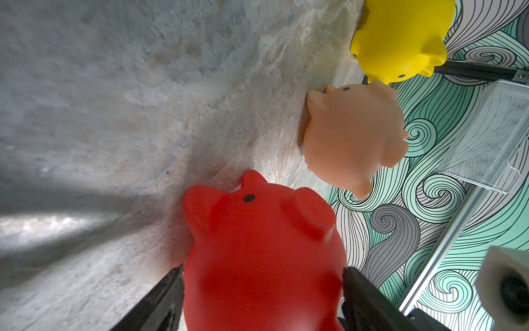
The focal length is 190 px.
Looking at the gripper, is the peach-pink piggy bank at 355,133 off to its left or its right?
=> right
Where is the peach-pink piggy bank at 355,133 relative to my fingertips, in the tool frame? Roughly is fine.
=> right by 10 cm, up by 3 cm and forward by 12 cm
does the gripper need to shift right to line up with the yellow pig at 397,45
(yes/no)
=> yes
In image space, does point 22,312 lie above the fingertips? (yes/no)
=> no
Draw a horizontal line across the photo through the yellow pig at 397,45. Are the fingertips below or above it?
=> below
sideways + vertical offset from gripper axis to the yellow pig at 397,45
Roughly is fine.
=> right by 17 cm and up by 11 cm
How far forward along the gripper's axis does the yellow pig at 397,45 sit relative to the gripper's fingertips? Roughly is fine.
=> approximately 21 cm
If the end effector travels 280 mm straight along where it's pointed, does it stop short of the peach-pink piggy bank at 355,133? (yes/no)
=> no
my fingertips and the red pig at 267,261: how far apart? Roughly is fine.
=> approximately 1 cm
